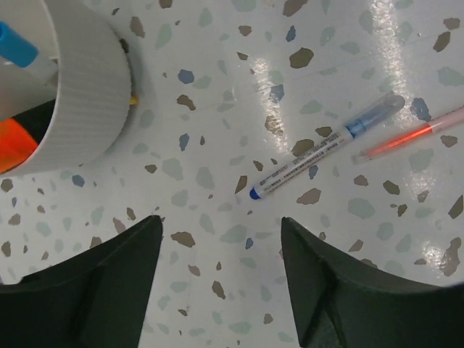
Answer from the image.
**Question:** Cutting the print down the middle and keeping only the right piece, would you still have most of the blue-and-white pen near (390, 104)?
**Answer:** yes

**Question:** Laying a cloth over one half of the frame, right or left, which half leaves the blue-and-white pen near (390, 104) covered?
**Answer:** right

